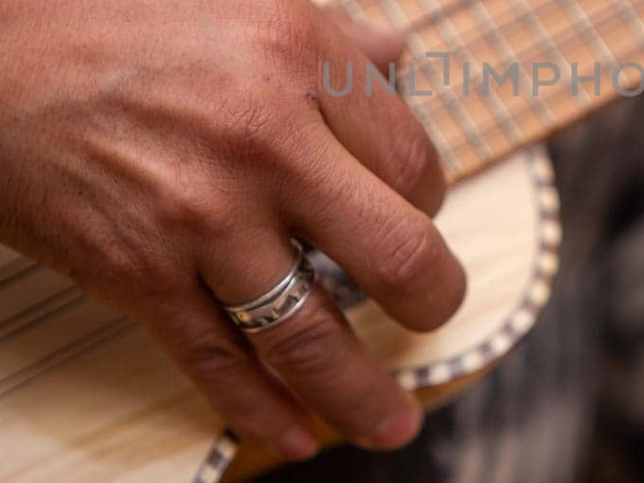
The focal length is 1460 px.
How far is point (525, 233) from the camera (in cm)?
35.8
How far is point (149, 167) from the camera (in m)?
0.296
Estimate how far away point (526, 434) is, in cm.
44.3
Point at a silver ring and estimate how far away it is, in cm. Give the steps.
Location: (276, 297)
Edge pixels: (241, 329), (311, 267)
Size in pixels = sqrt((311 - 241)^2 + (329 - 267)^2) = 94 px
Actual size ≈ 2.0 cm
Depth = focal length * actual size / size in pixels = 1460 * 2.0 / 94 = 31.1 cm
